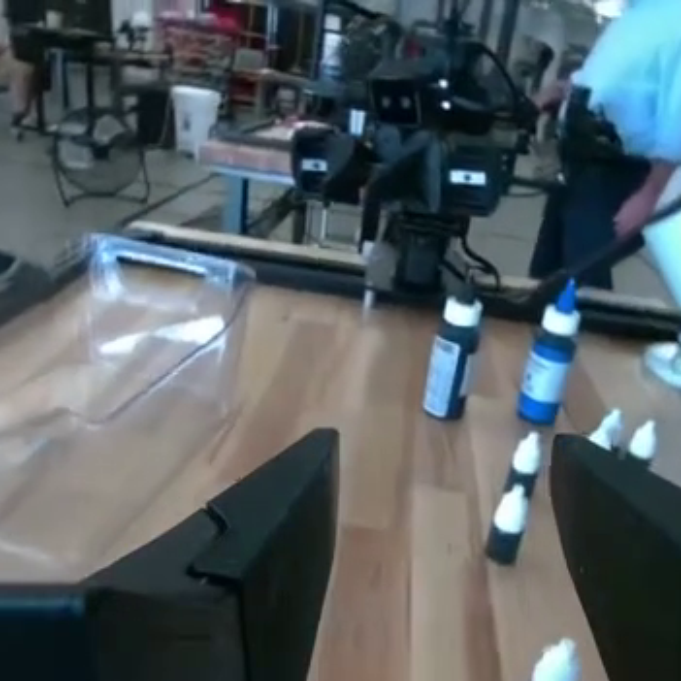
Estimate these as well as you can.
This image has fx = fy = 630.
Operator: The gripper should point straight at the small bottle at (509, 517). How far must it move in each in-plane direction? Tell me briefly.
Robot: 51 millimetres right and 154 millimetres down, then it's aligned.
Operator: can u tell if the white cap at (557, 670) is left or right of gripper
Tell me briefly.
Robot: For the white cap at (557, 670), it's right.
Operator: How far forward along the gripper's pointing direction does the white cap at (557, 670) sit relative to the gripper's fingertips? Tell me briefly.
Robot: About 102 millimetres along the axis.
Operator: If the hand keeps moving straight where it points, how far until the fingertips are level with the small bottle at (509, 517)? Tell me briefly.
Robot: Roughly 209 millimetres.
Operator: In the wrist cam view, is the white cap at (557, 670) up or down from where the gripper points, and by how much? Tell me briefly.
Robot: About 156 millimetres down.
